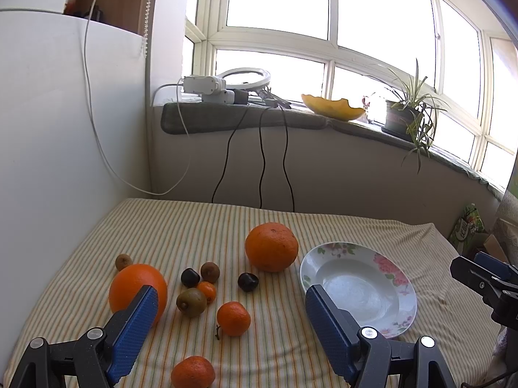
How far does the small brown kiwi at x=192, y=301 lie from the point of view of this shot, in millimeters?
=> 223mm
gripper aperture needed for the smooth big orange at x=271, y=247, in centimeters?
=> 6.8cm
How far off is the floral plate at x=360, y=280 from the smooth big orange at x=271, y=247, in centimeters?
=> 15.1cm
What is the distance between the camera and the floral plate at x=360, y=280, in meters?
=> 0.285m
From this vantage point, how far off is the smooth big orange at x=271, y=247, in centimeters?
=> 27.8cm
